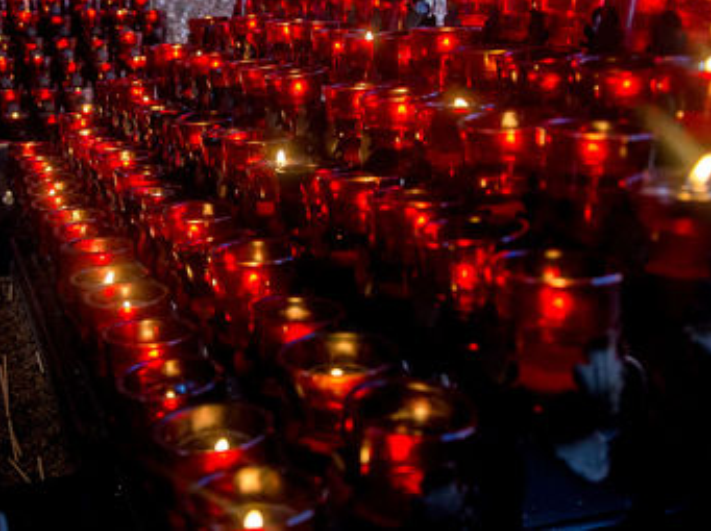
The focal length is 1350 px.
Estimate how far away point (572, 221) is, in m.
0.808
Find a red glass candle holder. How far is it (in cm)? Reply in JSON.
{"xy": [557, 313], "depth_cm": 73.5}
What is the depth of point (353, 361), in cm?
82.2
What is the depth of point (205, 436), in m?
0.795
